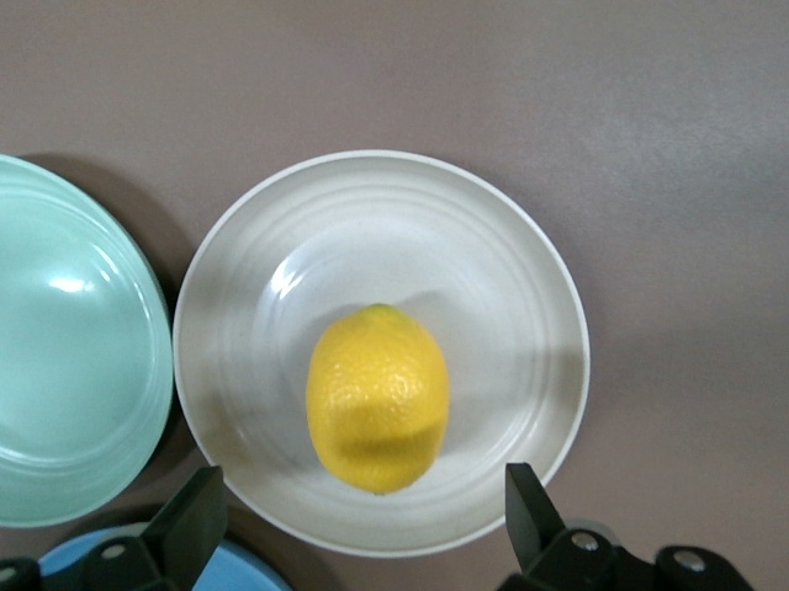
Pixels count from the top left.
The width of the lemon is 0.059m.
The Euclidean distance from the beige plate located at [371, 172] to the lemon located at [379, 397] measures 0.101m.
